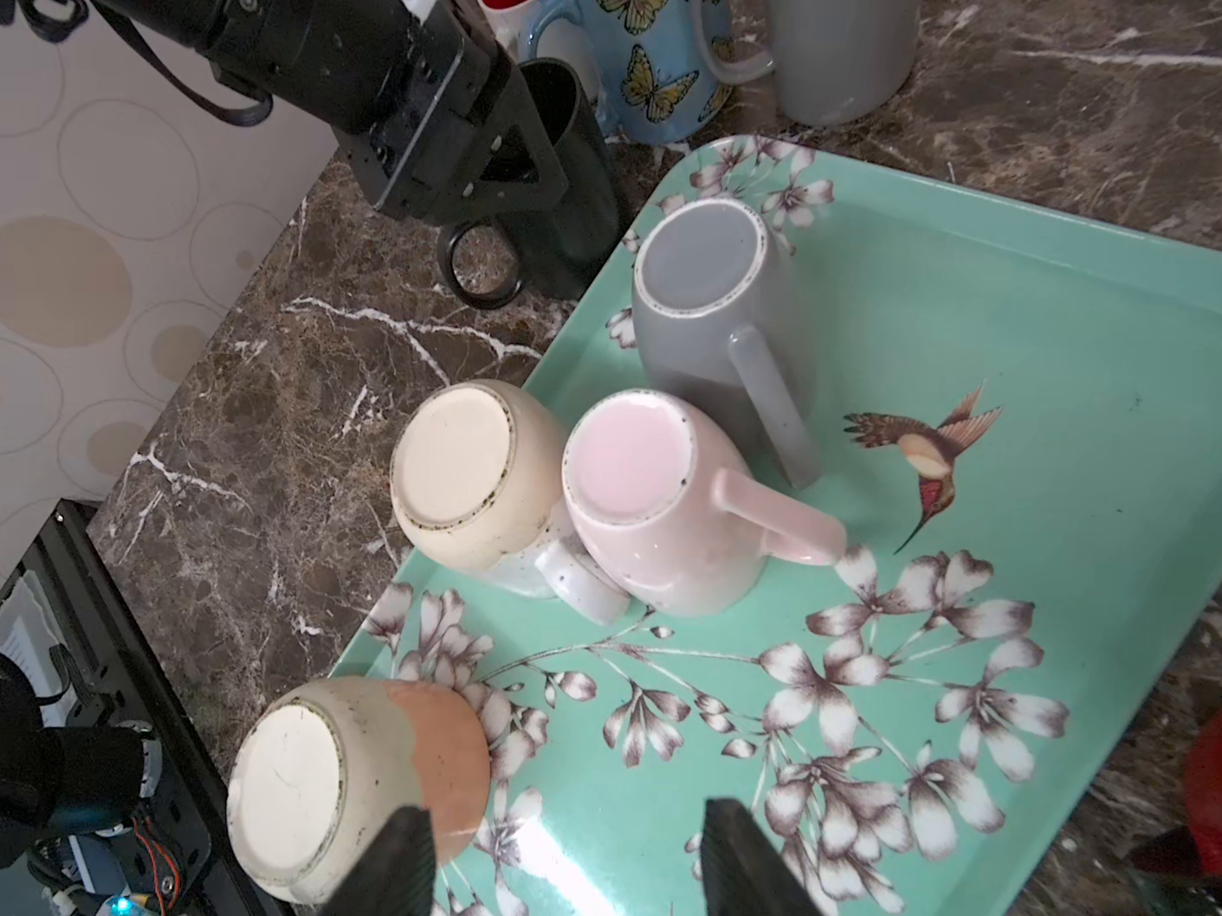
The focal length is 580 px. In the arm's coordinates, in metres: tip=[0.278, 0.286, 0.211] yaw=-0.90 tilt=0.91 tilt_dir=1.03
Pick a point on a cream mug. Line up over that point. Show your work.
Cream mug: pixel (478, 450)
Where the gripper would land: (743, 781)
Offset right in the picture ≈ -0.088 m
Offset up in the picture ≈ 0.126 m
Picture right, in the arm's axes = (cos(yaw), sin(yaw)) = (cos(-0.90), sin(-0.90)) = (0.622, -0.783)
Picture up, in the arm's axes = (-sin(yaw), cos(yaw)) = (0.783, 0.622)
Move = offset right * picture right + offset up * picture up = -0.088 * (0.622, -0.783) + 0.126 * (0.783, 0.622) = (0.044, 0.147) m
Goal = tip + move = (0.278, 0.286) + (0.044, 0.147) = (0.322, 0.433) m
Length of the move = sqrt(0.044^2 + 0.147^2) = 0.153 m
Lined up already (within 0.02 m)? 0.153 >= 0.02, so no
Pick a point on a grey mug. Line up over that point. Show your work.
Grey mug: pixel (842, 32)
Where the gripper would land: (743, 781)
Offset right in the picture ≈ 0.089 m
Offset up in the picture ≈ 0.331 m
Picture right, in the arm's axes = (cos(yaw), sin(yaw)) = (cos(-0.90), sin(-0.90)) = (0.622, -0.783)
Picture up, in the arm's axes = (-sin(yaw), cos(yaw)) = (0.783, 0.622)
Move = offset right * picture right + offset up * picture up = 0.089 * (0.622, -0.783) + 0.331 * (0.783, 0.622) = (0.315, 0.136) m
Goal = tip + move = (0.278, 0.286) + (0.315, 0.136) = (0.593, 0.422) m
Length of the move = sqrt(0.315^2 + 0.136^2) = 0.343 m
Lined up already (within 0.02 m)? 0.343 >= 0.02, so no
